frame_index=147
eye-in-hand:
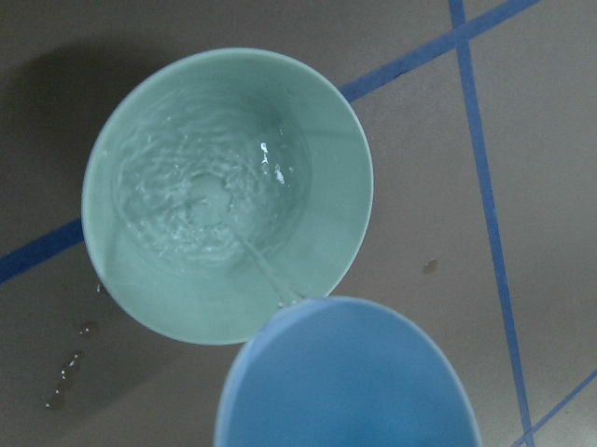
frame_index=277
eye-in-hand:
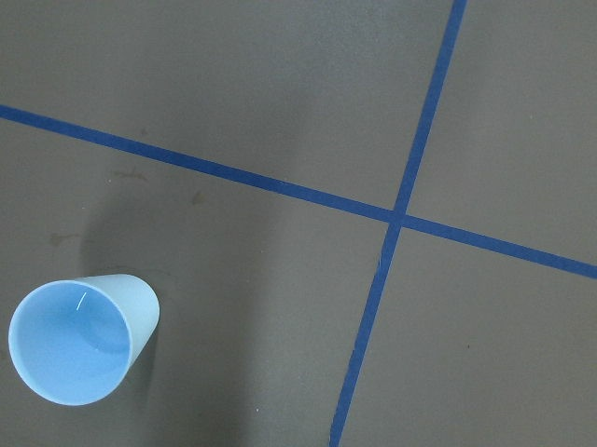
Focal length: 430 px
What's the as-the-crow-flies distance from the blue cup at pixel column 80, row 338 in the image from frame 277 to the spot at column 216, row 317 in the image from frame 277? about 9.9 cm
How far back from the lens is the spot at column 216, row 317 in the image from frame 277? about 34.1 cm
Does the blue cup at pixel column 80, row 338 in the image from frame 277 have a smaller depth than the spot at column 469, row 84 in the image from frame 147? no
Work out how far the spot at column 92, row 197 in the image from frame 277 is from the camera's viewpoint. about 33.6 cm
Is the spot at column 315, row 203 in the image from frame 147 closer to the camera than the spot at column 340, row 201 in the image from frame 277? yes
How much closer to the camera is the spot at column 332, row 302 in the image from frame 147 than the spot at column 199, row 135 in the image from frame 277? 17.2 cm
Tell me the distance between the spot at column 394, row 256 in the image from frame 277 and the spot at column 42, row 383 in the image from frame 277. about 25.6 cm
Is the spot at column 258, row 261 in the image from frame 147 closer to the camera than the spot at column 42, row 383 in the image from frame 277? yes
